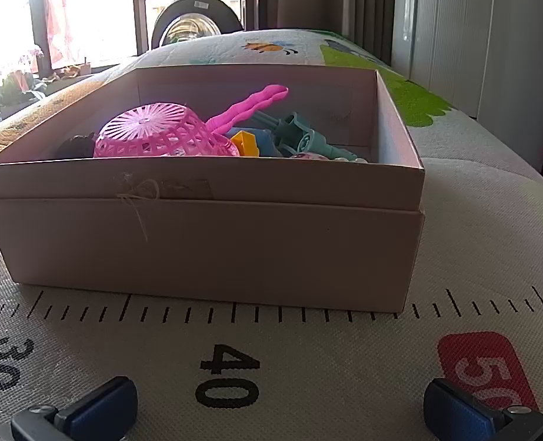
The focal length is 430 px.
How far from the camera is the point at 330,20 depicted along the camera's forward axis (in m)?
0.908

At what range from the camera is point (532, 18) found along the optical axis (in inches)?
23.29

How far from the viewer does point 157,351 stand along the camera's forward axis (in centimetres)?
16.5

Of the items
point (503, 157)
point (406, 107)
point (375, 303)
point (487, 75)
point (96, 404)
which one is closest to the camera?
point (96, 404)

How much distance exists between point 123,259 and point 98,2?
2.819 metres

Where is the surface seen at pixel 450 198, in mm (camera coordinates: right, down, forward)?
(117, -17, 271)

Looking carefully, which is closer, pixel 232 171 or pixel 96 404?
pixel 96 404

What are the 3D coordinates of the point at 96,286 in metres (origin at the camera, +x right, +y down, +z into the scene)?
(-0.083, 0.029, 0.193)

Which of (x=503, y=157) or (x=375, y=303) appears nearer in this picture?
(x=375, y=303)

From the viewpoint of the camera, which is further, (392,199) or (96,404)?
(392,199)

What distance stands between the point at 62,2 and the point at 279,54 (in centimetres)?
258.9

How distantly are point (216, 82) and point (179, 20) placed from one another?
1.698 meters

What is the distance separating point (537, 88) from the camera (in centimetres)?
66.8

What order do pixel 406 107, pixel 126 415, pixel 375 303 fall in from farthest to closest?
pixel 406 107, pixel 375 303, pixel 126 415

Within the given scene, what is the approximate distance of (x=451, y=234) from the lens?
233mm

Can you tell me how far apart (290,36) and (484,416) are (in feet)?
2.148

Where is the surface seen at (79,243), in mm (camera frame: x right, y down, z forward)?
(-85, 8, 181)

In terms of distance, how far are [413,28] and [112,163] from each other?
2.271 ft

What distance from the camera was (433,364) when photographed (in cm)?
15.5

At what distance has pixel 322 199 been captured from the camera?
15.6cm

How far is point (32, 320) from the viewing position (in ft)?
0.589

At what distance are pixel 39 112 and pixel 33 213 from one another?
333mm

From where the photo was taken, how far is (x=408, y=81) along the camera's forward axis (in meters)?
0.503
